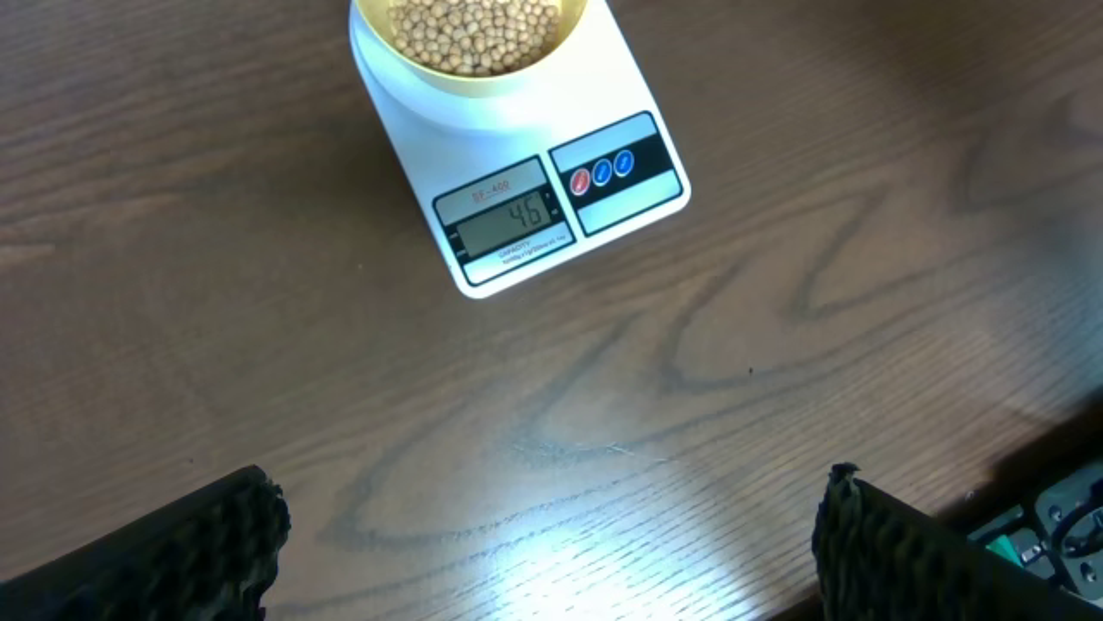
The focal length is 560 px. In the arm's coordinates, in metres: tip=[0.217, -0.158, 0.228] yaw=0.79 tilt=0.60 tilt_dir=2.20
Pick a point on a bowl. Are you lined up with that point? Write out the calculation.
Bowl: pixel (461, 85)
Going straight down, the gripper lands at: (509, 423)
Offset right in the picture ≈ -0.029 m
Offset up in the picture ≈ 0.164 m
Picture right, in the arm's axes = (cos(yaw), sin(yaw)) = (cos(0.79), sin(0.79)) = (0.704, 0.710)
Picture up, in the arm's axes = (-sin(yaw), cos(yaw)) = (-0.710, 0.704)
Move = offset right × picture right + offset up × picture up = -0.029 × (0.704, 0.710) + 0.164 × (-0.710, 0.704) = (-0.137, 0.095) m
Target = tip + move = (0.217, -0.158) + (-0.137, 0.095) = (0.080, -0.063) m
Distance to move = √((-0.137)² + 0.095²) = 0.167 m
Lined up (within 0.02 m)? 0.167 ≥ 0.02, so no
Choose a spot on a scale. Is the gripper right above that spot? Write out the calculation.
Scale: pixel (542, 164)
Going straight down, the gripper lands at: (509, 423)
Offset right in the picture ≈ 0.015 m
Offset up in the picture ≈ 0.148 m
Picture right, in the arm's axes = (cos(yaw), sin(yaw)) = (cos(0.79), sin(0.79)) = (0.704, 0.710)
Picture up, in the arm's axes = (-sin(yaw), cos(yaw)) = (-0.710, 0.704)
Move = offset right × picture right + offset up × picture up = 0.015 × (0.704, 0.710) + 0.148 × (-0.710, 0.704) = (-0.095, 0.115) m
Target = tip + move = (0.217, -0.158) + (-0.095, 0.115) = (0.122, -0.043) m
Distance to move = √((-0.095)² + 0.115²) = 0.149 m
Lined up (within 0.02 m)? 0.149 ≥ 0.02, so no
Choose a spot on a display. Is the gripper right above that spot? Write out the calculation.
Display: pixel (519, 216)
Going straight down, the gripper lands at: (509, 423)
Offset right in the picture ≈ 0.003 m
Offset up in the picture ≈ 0.119 m
Picture right, in the arm's axes = (cos(yaw), sin(yaw)) = (cos(0.79), sin(0.79)) = (0.704, 0.710)
Picture up, in the arm's axes = (-sin(yaw), cos(yaw)) = (-0.710, 0.704)
Move = offset right × picture right + offset up × picture up = 0.003 × (0.704, 0.710) + 0.119 × (-0.710, 0.704) = (-0.082, 0.086) m
Target = tip + move = (0.217, -0.158) + (-0.082, 0.086) = (0.135, -0.072) m
Distance to move = √((-0.082)² + 0.086²) = 0.119 m
Lined up (within 0.02 m)? 0.119 ≥ 0.02, so no
